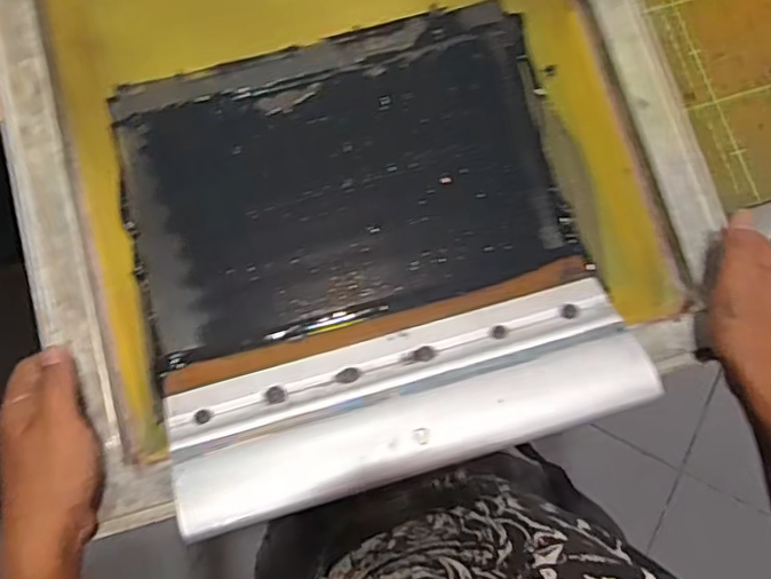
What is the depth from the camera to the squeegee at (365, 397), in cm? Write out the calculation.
Edges: (170, 478), (641, 344)
Real size across the line of sight: about 31.5 cm
Size in the image = sqrt((641 - 170)^2 + (478 - 344)^2) = 490 px
Focal length: about 700 px
Distance from the camera = focal length * real size / size in the image = 700 * 31.5 / 490 = 45.0 cm
